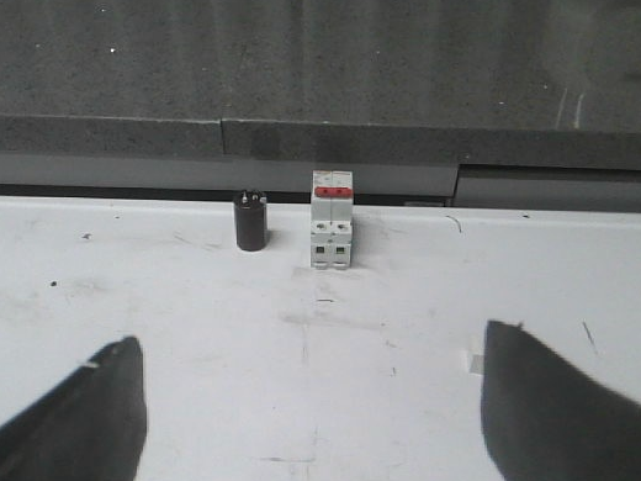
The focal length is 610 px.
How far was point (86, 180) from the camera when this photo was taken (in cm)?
61.2

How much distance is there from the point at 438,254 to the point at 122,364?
0.479 meters

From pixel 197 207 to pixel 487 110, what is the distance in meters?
0.297

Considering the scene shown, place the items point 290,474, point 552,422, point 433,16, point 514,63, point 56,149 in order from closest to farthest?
point 552,422
point 290,474
point 56,149
point 514,63
point 433,16

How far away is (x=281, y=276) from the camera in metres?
0.535

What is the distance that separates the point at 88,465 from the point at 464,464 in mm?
358

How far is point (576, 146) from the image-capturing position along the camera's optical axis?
0.554 meters

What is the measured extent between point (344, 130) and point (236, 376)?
0.789ft

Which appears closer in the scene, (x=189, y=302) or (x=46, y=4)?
(x=189, y=302)

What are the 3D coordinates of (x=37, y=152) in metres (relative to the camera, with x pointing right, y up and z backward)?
(-0.272, 0.085, -0.578)

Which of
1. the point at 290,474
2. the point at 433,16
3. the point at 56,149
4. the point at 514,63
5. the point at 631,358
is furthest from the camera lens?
the point at 433,16

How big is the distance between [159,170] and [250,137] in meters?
0.107

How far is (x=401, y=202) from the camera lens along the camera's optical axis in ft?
2.049

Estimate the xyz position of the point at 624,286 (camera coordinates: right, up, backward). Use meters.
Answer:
(0.261, -0.039, -0.535)

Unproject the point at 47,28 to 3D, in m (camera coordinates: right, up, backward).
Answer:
(-0.323, 0.250, -0.708)

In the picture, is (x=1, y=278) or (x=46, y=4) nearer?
(x=1, y=278)

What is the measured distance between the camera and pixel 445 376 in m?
0.458

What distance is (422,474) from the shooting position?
400 millimetres

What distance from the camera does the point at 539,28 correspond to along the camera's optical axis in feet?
2.412

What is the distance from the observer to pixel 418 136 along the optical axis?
21.83 inches

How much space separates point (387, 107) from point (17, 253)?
0.367 meters

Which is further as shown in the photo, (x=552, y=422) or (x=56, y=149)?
(x=56, y=149)

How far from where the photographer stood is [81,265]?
54.0 cm
